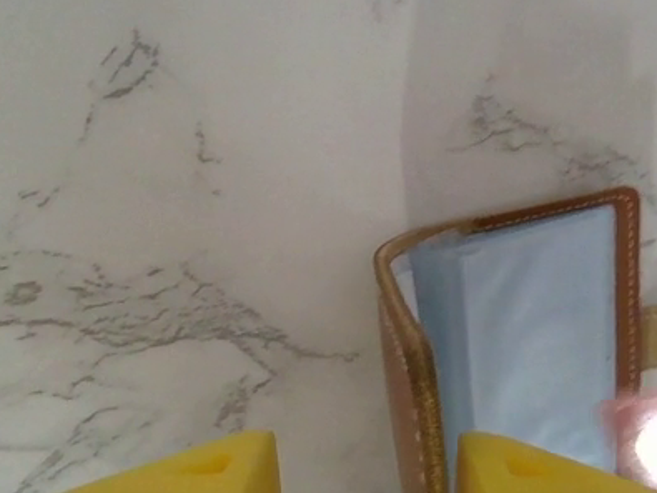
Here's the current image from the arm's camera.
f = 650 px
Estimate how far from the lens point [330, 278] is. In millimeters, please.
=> 147 mm
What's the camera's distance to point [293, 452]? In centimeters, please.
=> 14.8 cm
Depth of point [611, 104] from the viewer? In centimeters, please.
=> 18.4 cm
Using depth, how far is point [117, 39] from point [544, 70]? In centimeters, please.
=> 10.8 cm
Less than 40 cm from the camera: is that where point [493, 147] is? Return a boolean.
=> true
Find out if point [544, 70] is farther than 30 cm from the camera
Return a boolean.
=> false
